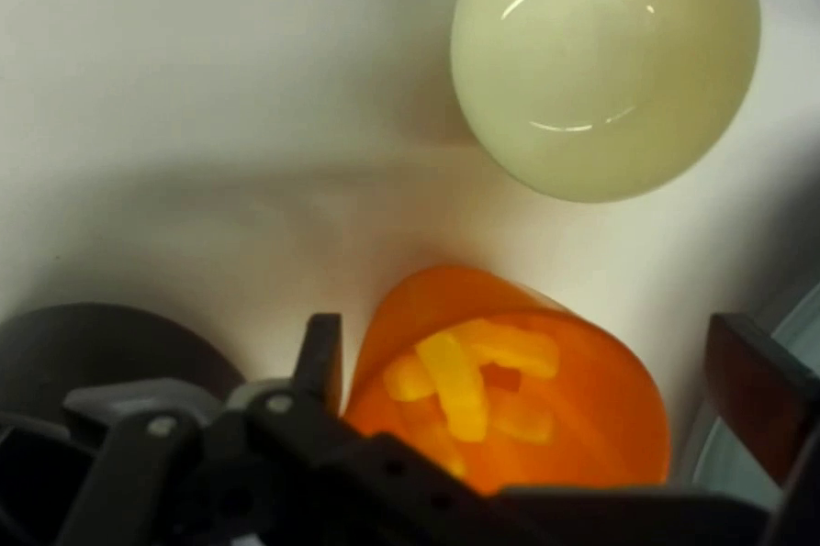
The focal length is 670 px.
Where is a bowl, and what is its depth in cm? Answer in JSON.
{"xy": [607, 64], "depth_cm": 19.2}
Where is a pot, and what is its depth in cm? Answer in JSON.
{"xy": [73, 353], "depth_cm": 17.1}
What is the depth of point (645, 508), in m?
0.092
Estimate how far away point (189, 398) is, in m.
0.143
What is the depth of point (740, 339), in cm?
14.1
